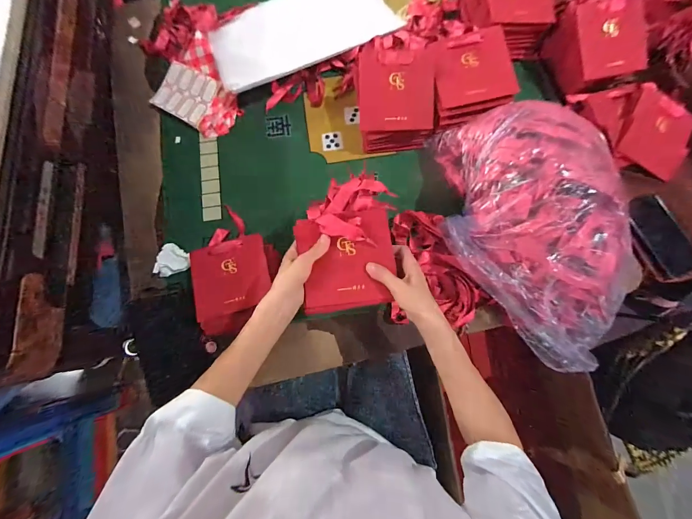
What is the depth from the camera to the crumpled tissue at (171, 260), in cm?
60.2
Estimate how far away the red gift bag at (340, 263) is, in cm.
46.6
